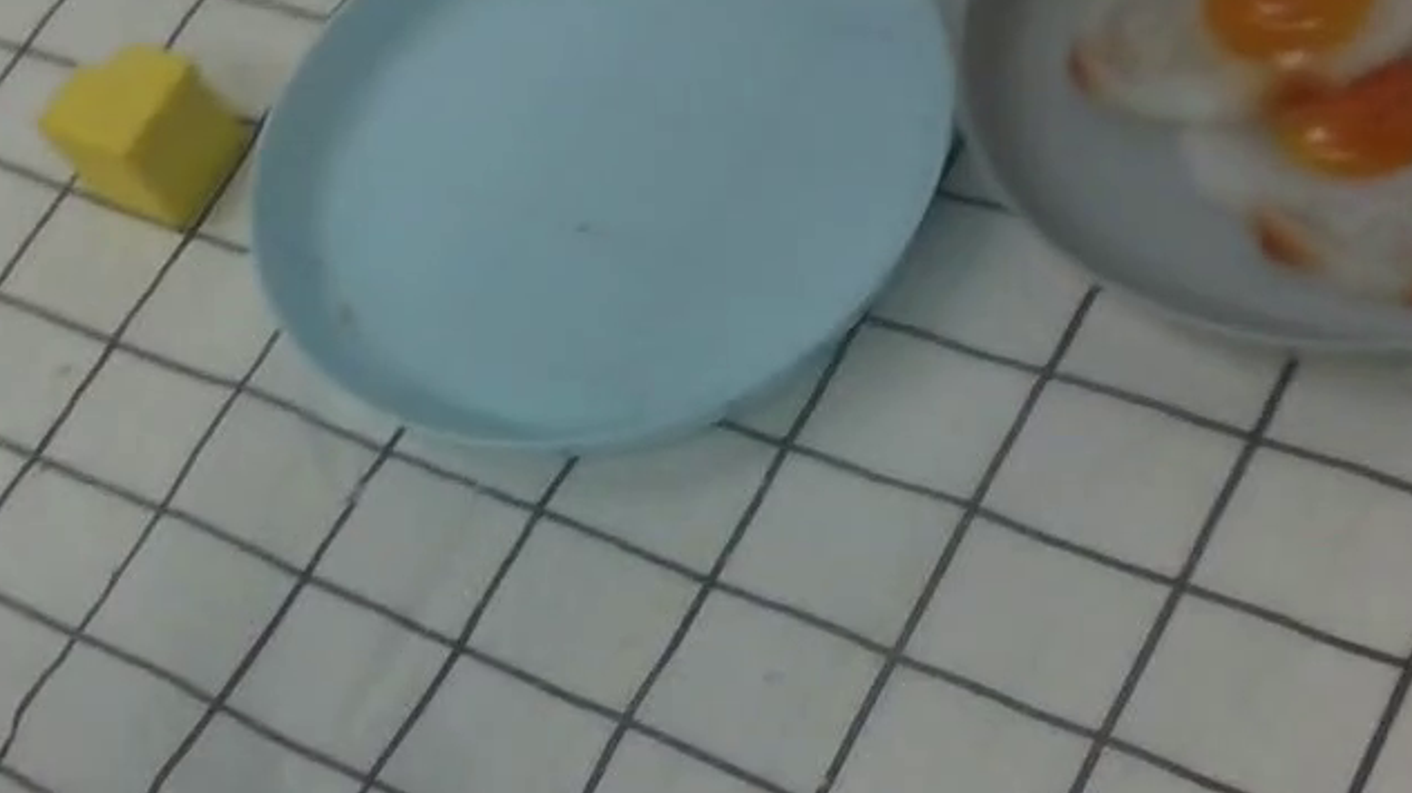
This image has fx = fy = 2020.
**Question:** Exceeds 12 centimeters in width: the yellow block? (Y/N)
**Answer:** N

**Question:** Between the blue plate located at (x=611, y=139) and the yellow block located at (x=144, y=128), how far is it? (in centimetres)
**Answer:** 12.6 centimeters

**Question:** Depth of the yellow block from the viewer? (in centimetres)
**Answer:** 54.7 centimeters

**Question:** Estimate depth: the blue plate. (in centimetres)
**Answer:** 53.7 centimeters

